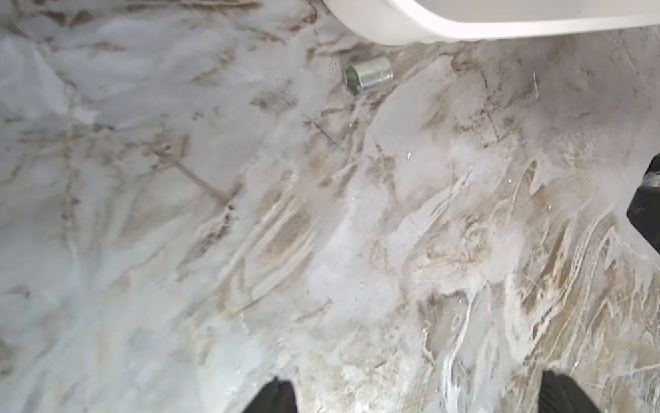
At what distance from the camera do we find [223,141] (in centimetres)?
19.6

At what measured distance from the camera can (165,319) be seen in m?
0.19

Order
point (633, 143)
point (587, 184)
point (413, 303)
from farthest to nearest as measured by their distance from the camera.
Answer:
point (633, 143) → point (587, 184) → point (413, 303)

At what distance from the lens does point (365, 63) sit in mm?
204

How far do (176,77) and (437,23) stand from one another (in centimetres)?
10.5

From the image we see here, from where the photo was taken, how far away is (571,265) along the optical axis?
284 mm

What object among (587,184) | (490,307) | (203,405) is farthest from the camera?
(587,184)

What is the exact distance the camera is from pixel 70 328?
7.20 inches

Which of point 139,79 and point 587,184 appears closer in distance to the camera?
point 139,79

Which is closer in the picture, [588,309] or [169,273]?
[169,273]

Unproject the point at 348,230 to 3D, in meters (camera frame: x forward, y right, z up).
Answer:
(0.220, 0.011, -0.010)

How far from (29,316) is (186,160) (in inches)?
2.64

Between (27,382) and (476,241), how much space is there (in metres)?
0.20

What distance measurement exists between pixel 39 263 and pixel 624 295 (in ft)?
1.13

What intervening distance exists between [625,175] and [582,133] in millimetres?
58

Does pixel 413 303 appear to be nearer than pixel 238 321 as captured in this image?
No

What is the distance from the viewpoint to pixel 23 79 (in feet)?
0.56

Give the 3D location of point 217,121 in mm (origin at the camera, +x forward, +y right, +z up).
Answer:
(195, -44, 34)

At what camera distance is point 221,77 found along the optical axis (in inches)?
7.65

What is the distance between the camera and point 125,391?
191mm

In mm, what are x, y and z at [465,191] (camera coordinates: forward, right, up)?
(246, 78, 8)

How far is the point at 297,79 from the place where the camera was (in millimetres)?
206

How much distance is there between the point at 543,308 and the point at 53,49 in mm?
276
